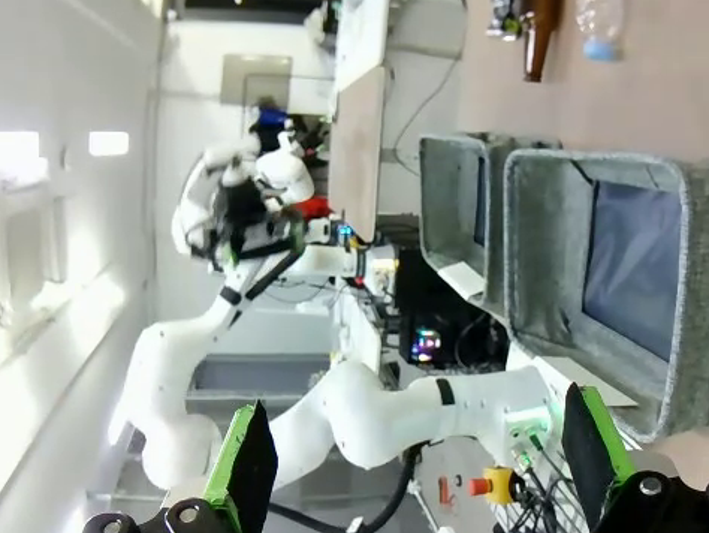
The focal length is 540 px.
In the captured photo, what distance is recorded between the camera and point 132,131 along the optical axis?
15.037ft

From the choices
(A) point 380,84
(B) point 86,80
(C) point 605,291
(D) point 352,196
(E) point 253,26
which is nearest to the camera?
(C) point 605,291

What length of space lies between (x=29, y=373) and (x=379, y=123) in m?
2.248

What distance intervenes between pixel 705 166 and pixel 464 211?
58.9cm

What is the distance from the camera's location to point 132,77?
14.569 ft

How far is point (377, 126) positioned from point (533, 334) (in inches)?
51.85

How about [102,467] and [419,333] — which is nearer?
[419,333]

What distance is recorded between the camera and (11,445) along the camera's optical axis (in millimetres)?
2236

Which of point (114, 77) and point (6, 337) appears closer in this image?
point (6, 337)

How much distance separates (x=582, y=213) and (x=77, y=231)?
353.4 cm

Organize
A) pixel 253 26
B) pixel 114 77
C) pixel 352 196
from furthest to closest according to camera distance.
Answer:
1. pixel 253 26
2. pixel 114 77
3. pixel 352 196

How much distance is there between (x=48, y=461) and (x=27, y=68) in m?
2.208

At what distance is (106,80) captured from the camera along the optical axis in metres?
3.765

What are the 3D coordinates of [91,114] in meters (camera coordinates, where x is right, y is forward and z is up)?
(-1.915, 3.524, 1.098)

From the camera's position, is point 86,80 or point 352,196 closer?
point 352,196

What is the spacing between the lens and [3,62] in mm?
2170

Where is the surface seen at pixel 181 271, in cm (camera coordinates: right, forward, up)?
(-183.8, 557.8, -4.8)

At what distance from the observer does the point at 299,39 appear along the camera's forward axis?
536.1 cm

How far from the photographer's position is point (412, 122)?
241.6cm

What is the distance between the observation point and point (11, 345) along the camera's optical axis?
2384mm

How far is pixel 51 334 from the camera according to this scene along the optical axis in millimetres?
2875

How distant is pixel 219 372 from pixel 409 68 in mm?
3707

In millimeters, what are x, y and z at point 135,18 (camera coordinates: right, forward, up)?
(-1987, 4241, 2201)
